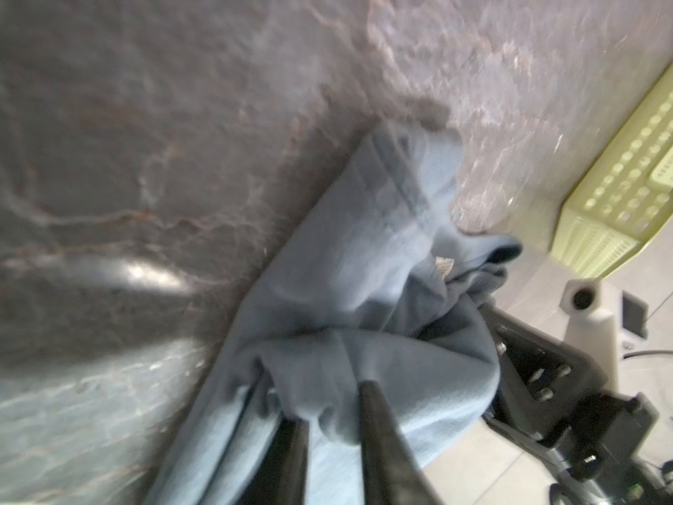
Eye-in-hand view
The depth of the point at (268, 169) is 6.8 centimeters.
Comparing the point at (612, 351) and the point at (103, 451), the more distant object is the point at (612, 351).
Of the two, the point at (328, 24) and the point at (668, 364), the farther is the point at (668, 364).
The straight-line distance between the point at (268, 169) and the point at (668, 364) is 77.1 centimeters.
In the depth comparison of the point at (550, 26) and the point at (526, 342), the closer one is the point at (550, 26).
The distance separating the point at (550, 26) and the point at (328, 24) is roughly 11.5 centimeters.
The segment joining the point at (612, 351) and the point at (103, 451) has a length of 28.8 centimeters.
